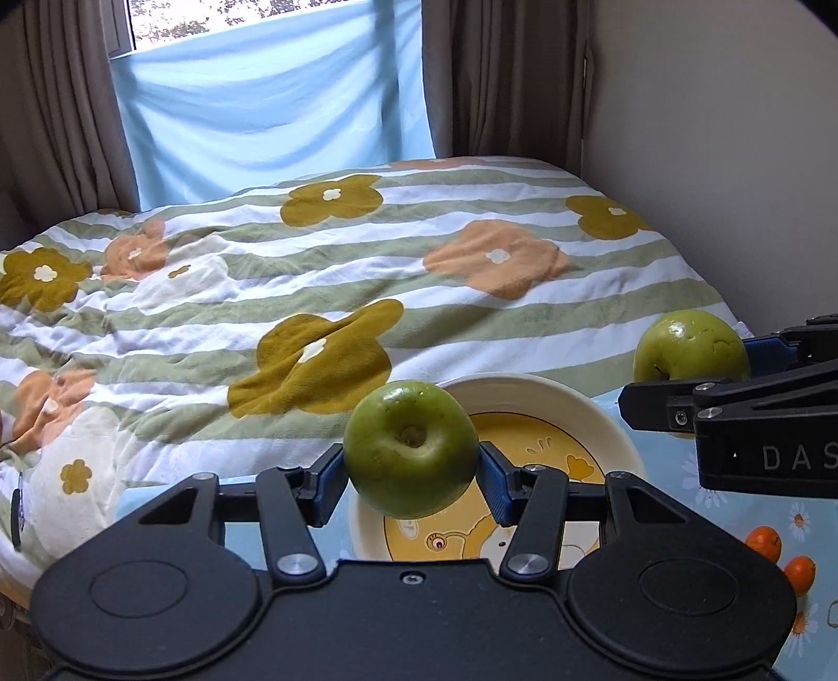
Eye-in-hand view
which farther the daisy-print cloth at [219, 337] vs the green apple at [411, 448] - The daisy-print cloth.
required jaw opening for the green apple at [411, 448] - 4.5 cm.
